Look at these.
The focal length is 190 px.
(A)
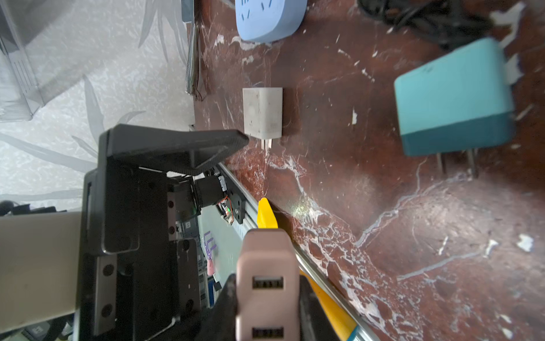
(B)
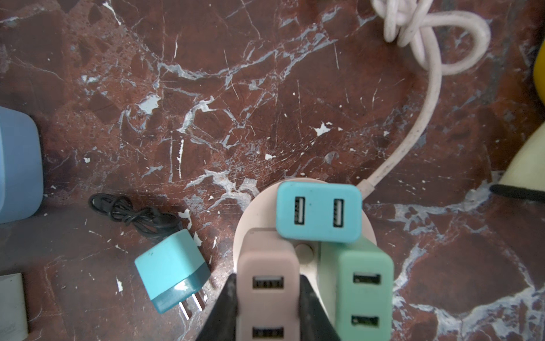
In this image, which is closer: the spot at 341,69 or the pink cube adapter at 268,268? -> The pink cube adapter at 268,268
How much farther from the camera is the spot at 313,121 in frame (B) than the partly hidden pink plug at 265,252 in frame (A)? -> 9.0 centimeters
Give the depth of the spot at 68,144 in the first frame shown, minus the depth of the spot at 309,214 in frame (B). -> 41.8 centimeters
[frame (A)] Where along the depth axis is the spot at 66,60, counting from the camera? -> 44.9 centimeters
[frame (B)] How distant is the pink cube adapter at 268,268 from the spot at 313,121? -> 12.4 centimeters
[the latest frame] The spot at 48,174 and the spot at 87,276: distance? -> 9.8 centimeters
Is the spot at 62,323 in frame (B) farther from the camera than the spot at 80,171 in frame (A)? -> No
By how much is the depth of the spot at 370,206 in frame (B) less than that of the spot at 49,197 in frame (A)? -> 36.9 centimeters
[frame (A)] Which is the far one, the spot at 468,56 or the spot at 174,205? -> The spot at 174,205
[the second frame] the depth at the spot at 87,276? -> 17.5 centimeters
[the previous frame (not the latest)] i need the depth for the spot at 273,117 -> 23.6 centimeters
